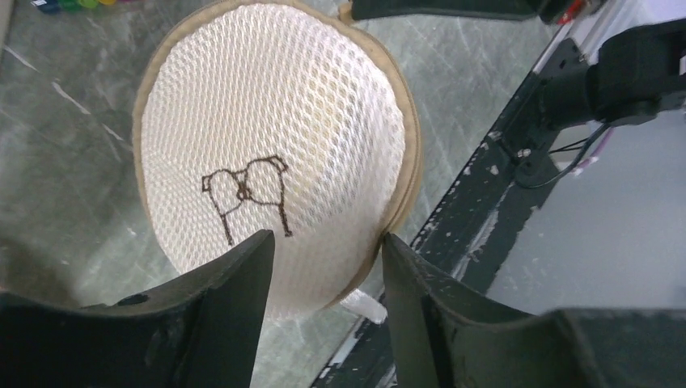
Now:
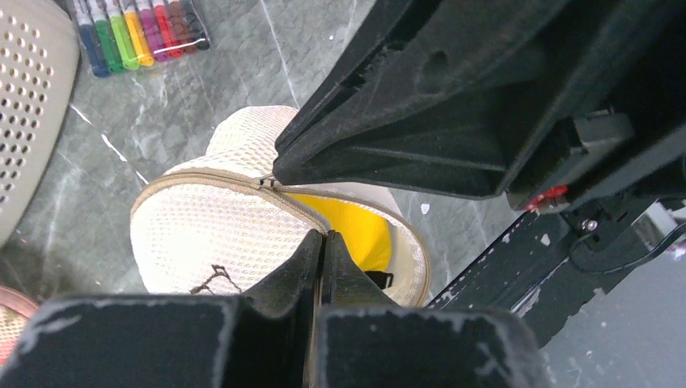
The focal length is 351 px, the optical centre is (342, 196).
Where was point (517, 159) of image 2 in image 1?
moved
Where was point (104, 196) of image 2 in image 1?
[64, 157]
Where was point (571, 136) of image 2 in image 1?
moved
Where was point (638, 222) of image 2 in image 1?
[552, 150]
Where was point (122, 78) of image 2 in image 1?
[74, 17]
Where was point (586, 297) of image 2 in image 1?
[527, 214]
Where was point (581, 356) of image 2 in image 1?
[529, 264]
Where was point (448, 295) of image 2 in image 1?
[430, 226]
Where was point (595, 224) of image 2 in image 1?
[529, 151]
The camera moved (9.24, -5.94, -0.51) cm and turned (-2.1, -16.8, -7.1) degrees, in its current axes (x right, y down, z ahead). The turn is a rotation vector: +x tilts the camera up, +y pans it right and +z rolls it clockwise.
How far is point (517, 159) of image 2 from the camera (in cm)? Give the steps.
Same point in image 1: it moved, so can't triangulate
Depth ≈ 9.2 cm
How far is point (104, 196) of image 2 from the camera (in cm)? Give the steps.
Same point in image 1: (64, 157)
Lens distortion: small
Without the rotation = (64, 157) rotated by (2.1, 16.8, 7.1) degrees = (208, 128)
Shift in x = 208 − 104 = 104 px
Pixels from centre = 208 − 342 = -134 px
Depth = (focal length × move right − pixels from centre × move ahead) / shift = (351 × 9.24 − (-134) × (-0.51)) / 104 = (3243.24 − 68.34) / 104 = 3174.9 / 104 = 30.5 cm
